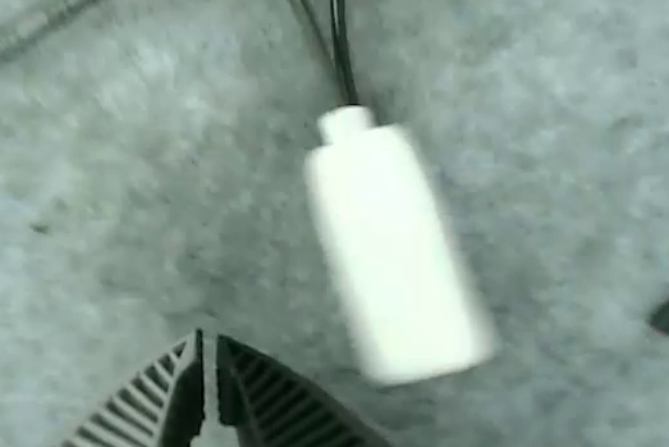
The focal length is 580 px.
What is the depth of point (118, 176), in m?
0.138
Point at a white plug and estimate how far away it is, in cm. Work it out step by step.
Location: (420, 324)
Edge pixels: (350, 106), (436, 376)
Size in pixels = √((436 - 350)² + (376 - 106)²) = 283 px
Actual size ≈ 5.9 cm
Distance from the camera = focal length · actual size / size in pixels = 580 · 5.9 / 283 = 12.1 cm
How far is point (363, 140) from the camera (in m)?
0.121
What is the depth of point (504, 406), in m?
0.137
